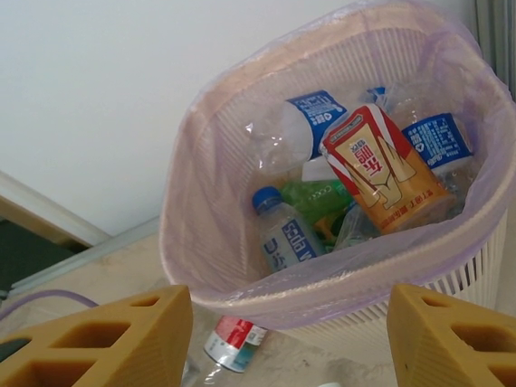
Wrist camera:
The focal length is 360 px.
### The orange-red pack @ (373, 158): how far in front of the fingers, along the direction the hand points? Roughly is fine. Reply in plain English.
That'd be 173 mm.

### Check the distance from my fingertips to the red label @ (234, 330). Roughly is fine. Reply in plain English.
About 408 mm from the red label @ (234, 330).

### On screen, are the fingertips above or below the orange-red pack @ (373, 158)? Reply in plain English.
The fingertips appear below the orange-red pack @ (373, 158) in the photo.

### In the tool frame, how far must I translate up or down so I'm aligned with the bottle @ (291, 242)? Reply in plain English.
For the arm to point straight at the bottle @ (291, 242), its up/down shift in the gripper frame is 135 mm down.

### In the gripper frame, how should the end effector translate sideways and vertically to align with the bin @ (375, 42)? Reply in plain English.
The alignment correction needed for the bin @ (375, 42) in the gripper frame is 79 mm to the right and 30 mm up.

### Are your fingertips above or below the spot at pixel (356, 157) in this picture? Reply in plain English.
In the picture, the fingertips are below the spot at pixel (356, 157).

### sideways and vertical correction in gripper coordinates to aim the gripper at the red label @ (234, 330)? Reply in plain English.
Shift 73 mm to the left and 316 mm down.

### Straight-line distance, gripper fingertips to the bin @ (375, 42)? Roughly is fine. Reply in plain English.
Looks like 302 mm.

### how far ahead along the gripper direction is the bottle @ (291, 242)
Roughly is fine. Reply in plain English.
198 mm.

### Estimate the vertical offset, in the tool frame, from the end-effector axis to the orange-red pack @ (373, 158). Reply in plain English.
You'd move 38 mm down.

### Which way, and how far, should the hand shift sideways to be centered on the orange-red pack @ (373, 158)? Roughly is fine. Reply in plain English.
Just about 61 mm to the right.

